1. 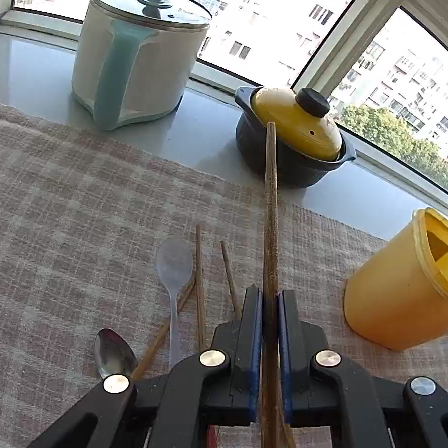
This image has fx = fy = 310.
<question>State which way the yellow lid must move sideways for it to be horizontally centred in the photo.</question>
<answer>left</answer>
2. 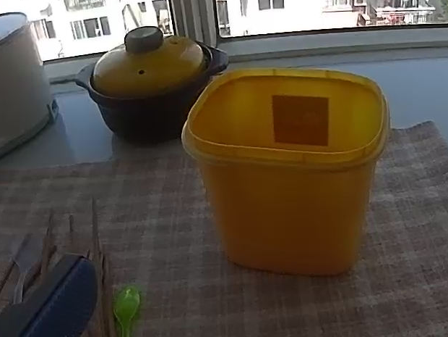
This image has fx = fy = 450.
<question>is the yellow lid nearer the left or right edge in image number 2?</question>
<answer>left</answer>
